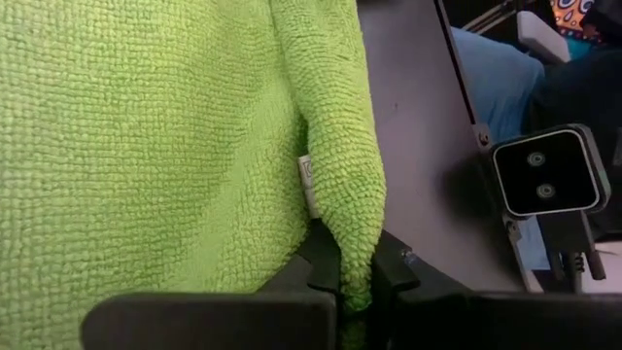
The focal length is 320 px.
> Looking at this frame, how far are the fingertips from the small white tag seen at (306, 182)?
approx. 2.5 centimetres
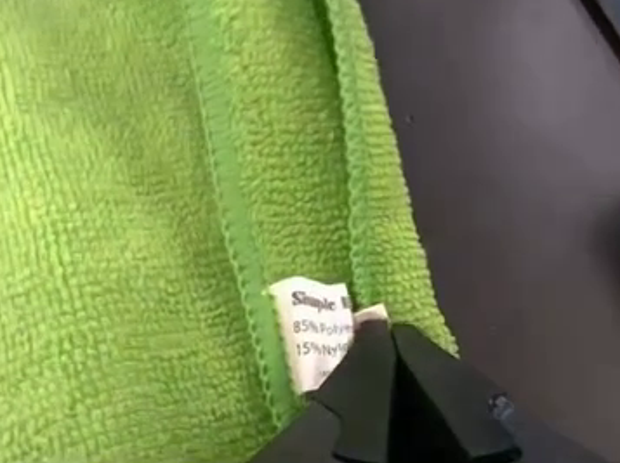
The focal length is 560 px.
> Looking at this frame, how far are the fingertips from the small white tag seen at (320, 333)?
approx. 1.8 centimetres
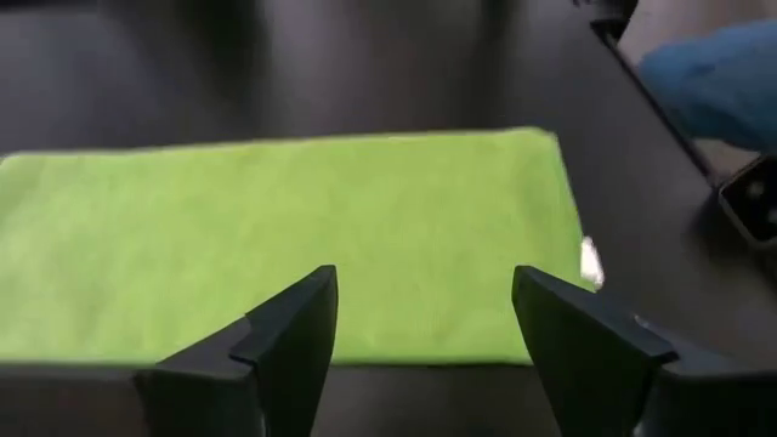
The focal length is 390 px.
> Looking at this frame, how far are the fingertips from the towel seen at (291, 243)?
approx. 15.5 centimetres
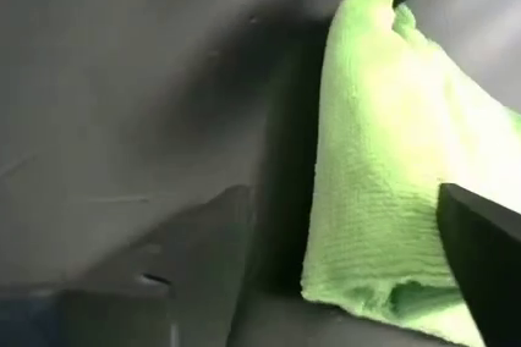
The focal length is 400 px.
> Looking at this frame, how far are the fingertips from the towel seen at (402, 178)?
approx. 1.9 centimetres
